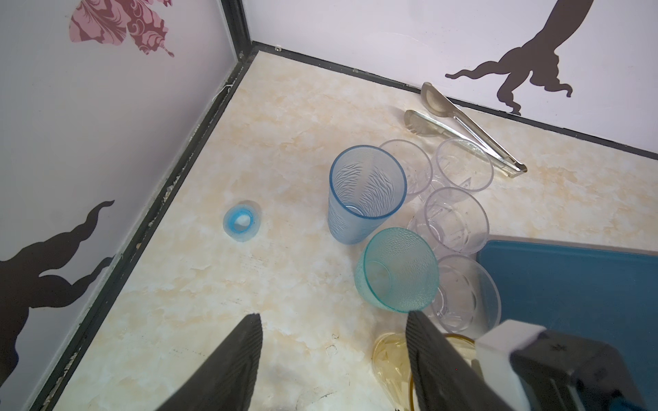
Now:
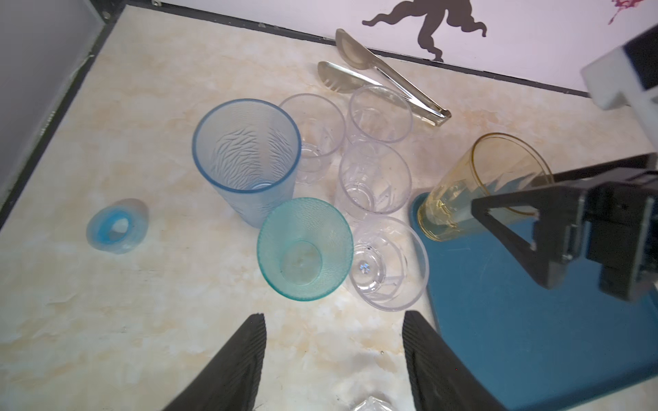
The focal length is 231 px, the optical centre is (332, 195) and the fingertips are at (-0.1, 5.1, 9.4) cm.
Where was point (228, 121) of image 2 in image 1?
[349, 159]
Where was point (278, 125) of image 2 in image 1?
[384, 167]
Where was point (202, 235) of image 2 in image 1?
[297, 239]
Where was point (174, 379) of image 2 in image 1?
[269, 350]
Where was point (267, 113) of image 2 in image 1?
[378, 157]
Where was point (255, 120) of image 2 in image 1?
[366, 159]
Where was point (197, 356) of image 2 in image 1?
[286, 336]
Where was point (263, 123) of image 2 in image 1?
[370, 162]
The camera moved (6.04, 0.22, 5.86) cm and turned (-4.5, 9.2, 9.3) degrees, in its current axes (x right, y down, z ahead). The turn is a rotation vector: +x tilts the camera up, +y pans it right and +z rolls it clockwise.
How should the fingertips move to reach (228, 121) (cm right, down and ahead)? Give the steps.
Same point in image 1: (349, 159)
Lens distortion: small
With the camera's turn undone = (349, 159) rotated by (4.5, -9.2, -9.3) degrees = (304, 141)
Disparity in x = 304 - 228 = 76 px
Pixels from centre = 304 - 332 = -28 px
Depth = (focal length * move right - pixels from centre * move ahead) / disparity = (231 * 6.04 - (-28) * 5.86) / 76 = (1395.24 - (-164.08)) / 76 = 1559.32 / 76 = 20.5 cm
Right of the camera ≈ -9.3 cm
Down from the camera ≈ -6.2 cm
Offset = (right, down, depth) - fingertips = (-9.3, -6.2, 20.5) - (-0.1, 5.1, 9.4) = (-9.2, -11.3, 11.1) cm
Would closing now pinch that exact spot? no
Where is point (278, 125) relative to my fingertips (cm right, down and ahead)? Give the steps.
Same point in image 1: (384, 167)
Lens distortion: small
With the camera's turn undone = (384, 167) rotated by (4.5, -9.2, -9.3) degrees = (340, 144)
Disparity in x = 340 - 278 = 62 px
Pixels from centre = 340 - 332 = 8 px
Depth = (focal length * move right - pixels from centre * move ahead) / disparity = (231 * 6.04 - 8 * 5.86) / 62 = (1395.24 - 46.88) / 62 = 1348.36 / 62 = 21.7 cm
Right of the camera ≈ -5.2 cm
Down from the camera ≈ -6.2 cm
Offset = (right, down, depth) - fingertips = (-5.2, -6.2, 21.7) - (-0.1, 5.1, 9.4) = (-5.1, -11.3, 12.3) cm
Would closing now pinch that exact spot? no
